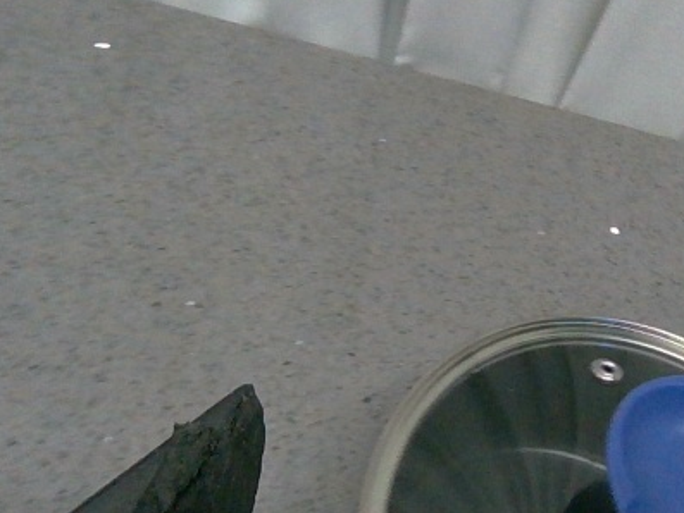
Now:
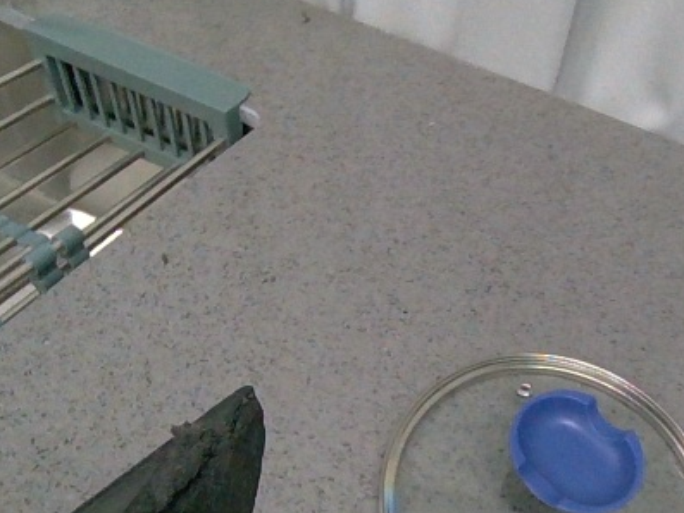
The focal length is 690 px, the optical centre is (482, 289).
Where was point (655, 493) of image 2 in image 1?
hidden
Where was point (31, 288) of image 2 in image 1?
out of view
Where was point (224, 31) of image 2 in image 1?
out of view
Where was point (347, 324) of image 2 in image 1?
out of view
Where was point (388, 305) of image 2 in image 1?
out of view
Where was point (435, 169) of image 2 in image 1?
out of view
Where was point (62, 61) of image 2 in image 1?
out of view
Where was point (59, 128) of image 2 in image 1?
out of view
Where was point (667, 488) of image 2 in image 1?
hidden
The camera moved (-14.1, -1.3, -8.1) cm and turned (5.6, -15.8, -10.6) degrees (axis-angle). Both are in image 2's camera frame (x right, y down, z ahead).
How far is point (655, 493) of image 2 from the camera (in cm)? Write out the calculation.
Match in image 1: hidden, so can't triangulate
Depth by eye: about 35.5 cm
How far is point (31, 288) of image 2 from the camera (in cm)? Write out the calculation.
Match in image 1: out of view, so can't triangulate
Depth by eye: about 41.2 cm
